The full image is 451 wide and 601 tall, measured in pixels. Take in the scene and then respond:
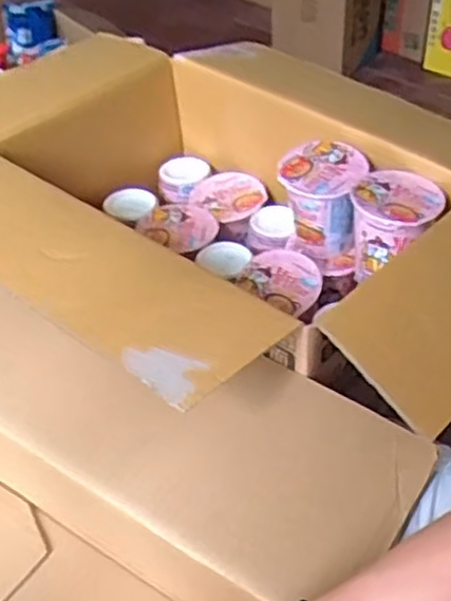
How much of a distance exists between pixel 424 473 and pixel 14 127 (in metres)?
0.722

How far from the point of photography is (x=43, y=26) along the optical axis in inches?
75.13

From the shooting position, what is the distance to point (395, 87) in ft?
7.999

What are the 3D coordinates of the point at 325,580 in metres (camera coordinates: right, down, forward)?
(0.075, 0.213, 0.515)

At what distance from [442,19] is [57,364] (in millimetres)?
2131

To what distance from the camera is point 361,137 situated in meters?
0.807

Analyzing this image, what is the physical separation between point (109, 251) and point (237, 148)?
0.392 m

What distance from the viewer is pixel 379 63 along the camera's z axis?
2.544m

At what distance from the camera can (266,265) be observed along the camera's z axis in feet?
2.733

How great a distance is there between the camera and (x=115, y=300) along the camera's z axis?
582 mm

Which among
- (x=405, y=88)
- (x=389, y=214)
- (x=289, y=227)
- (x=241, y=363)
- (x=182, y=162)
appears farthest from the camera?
(x=405, y=88)

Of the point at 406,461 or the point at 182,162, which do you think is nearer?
the point at 406,461

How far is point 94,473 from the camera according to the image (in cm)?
59.2

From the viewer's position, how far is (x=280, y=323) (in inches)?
22.37

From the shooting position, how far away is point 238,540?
1.775 ft

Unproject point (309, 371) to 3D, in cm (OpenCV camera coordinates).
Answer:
(7.4, 6.3, 61.7)

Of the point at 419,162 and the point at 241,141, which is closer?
the point at 419,162

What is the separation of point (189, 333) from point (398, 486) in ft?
0.687

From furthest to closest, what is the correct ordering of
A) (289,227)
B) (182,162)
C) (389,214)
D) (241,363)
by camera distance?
(182,162) → (289,227) → (389,214) → (241,363)

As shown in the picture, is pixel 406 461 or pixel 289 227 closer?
pixel 406 461

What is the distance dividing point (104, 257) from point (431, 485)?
1.108ft

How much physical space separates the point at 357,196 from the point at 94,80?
0.423 meters

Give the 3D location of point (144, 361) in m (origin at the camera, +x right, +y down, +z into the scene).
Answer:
(-0.060, 0.047, 0.535)
